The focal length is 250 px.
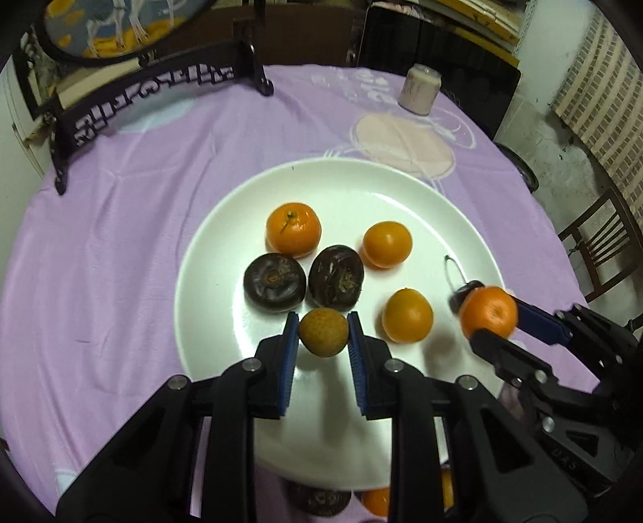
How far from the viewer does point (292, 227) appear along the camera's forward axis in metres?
0.16

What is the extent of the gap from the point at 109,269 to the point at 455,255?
31.9cm

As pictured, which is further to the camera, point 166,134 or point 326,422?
point 166,134

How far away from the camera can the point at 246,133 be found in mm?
276

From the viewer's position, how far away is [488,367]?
0.484 ft

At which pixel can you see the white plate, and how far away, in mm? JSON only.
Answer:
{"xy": [225, 225], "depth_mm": 171}

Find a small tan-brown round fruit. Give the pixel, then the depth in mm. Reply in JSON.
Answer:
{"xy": [324, 332], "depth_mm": 105}

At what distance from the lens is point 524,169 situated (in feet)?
3.24

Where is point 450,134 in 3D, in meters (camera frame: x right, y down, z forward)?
(0.226, -0.210, 0.350)

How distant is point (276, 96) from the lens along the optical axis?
343 millimetres

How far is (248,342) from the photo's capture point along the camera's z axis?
153 millimetres

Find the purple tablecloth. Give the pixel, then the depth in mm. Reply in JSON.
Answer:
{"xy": [121, 225], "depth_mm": 185}

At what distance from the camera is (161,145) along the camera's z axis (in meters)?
0.25

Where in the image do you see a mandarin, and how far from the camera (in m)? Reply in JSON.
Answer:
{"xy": [293, 229], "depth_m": 0.164}

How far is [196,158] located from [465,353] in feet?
1.08

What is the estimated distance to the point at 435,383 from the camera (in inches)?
2.82

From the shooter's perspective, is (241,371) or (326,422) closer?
(241,371)

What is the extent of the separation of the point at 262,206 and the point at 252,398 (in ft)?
0.50

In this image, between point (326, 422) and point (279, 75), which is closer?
point (326, 422)

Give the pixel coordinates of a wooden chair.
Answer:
[603, 246]

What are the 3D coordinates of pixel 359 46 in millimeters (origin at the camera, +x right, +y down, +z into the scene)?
(171, -910, 781)

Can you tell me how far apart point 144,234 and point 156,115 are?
0.26 meters
